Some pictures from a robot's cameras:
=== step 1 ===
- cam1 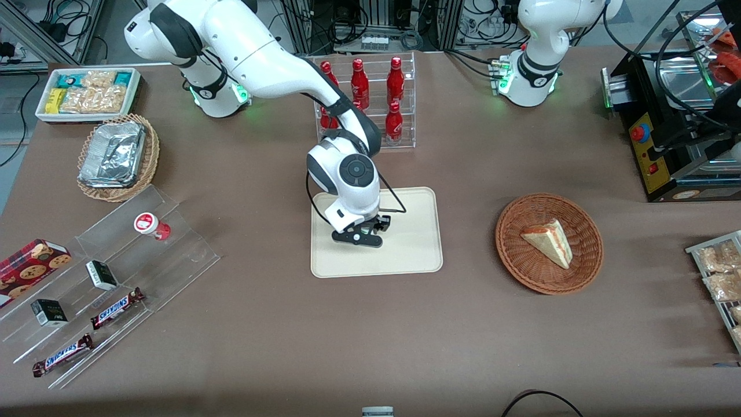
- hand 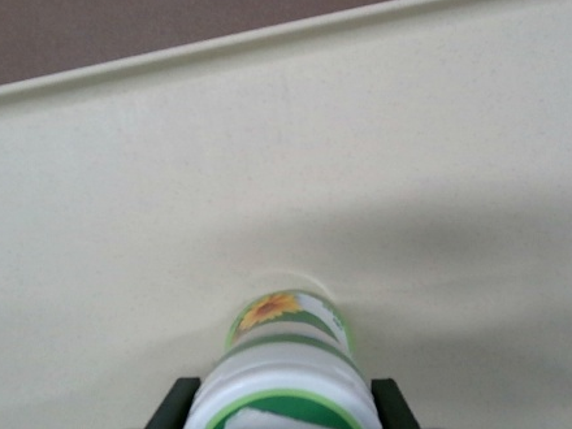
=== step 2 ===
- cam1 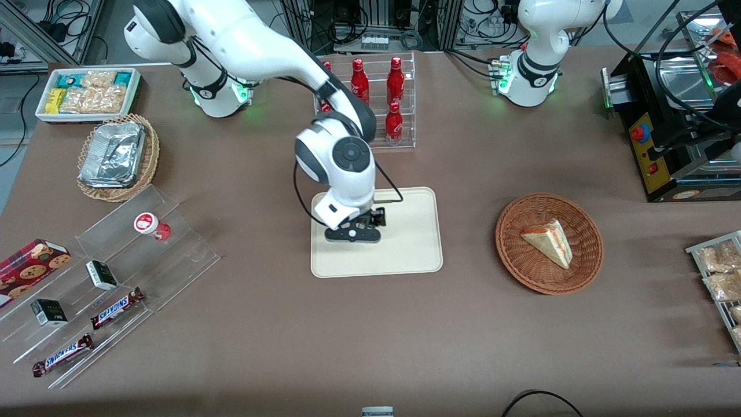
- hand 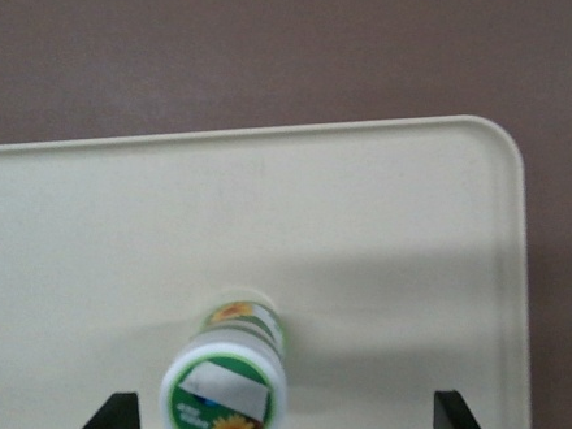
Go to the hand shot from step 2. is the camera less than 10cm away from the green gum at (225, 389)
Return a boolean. false
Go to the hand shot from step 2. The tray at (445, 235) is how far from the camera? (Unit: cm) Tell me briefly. Approximately 29.5cm.
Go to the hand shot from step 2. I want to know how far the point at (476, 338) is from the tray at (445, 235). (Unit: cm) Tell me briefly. Roughly 6.7cm.
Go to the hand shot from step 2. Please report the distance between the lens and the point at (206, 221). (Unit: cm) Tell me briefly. About 29.8cm from the camera.
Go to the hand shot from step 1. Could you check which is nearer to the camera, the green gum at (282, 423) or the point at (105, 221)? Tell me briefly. The green gum at (282, 423), it seems.
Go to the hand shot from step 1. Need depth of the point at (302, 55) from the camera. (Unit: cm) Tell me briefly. It's roughly 19.5cm from the lens.
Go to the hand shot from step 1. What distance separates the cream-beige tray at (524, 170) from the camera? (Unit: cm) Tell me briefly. Roughly 19.3cm.
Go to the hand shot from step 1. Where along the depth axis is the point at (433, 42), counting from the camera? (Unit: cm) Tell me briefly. 19.1cm from the camera.
